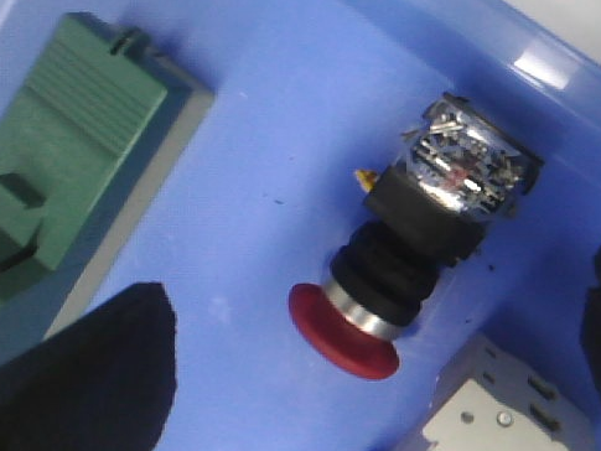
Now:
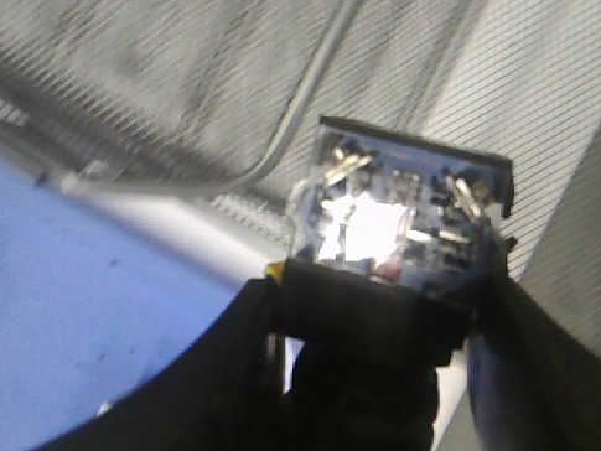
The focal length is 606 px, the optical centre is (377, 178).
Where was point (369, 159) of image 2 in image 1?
moved
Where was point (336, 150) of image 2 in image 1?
moved
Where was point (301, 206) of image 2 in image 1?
moved
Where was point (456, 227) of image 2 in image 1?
moved
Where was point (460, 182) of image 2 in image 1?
moved
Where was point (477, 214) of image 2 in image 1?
moved
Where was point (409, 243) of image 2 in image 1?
moved
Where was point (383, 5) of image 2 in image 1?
out of view
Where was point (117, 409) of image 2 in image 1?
on the gripper
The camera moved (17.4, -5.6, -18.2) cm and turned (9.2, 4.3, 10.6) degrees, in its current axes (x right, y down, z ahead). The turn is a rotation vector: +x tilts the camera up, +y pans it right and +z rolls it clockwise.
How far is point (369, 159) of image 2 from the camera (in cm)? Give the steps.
Same point in image 1: it moved, so can't triangulate
Depth ≈ 11.2 cm
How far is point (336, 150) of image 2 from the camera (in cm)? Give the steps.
Same point in image 1: it moved, so can't triangulate
Depth ≈ 11.2 cm
